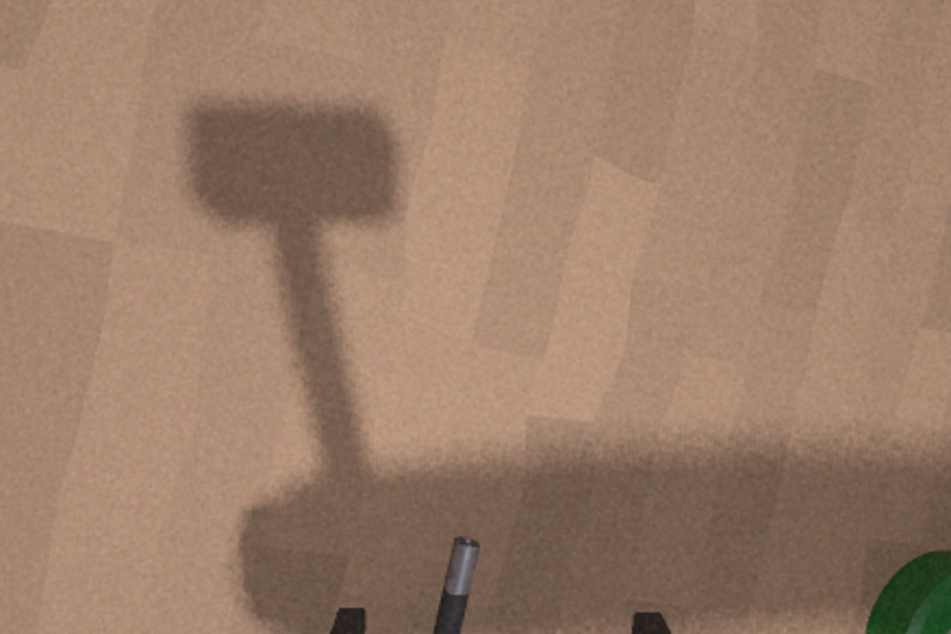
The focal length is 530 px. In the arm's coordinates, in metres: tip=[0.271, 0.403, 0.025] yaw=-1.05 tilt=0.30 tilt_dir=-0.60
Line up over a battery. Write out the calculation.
Battery: pixel (454, 596)
Where the gripper would land: (458, 557)
Error right in the picture ≈ -0.001 m
Error up in the picture ≈ -0.014 m
Picture right, in the arm's axes = (cos(yaw), sin(yaw)) = (cos(-1.05), sin(-1.05)) = (0.498, -0.867)
Picture up, in the arm's axes = (-sin(yaw), cos(yaw)) = (0.867, 0.498)
Move = error right × picture right + error up × picture up = -0.001 × (0.498, -0.867) + (-0.014) × (0.867, 0.498) = (-0.013, -0.006) m
New position = tip + move = (0.271, 0.403) + (-0.013, -0.006) = (0.258, 0.397) m
Distance to move = √((-0.013)² + (-0.006)²) = 0.014 m
Lined up to begin with (within 0.02 m)? 0.014 < 0.02, so yes
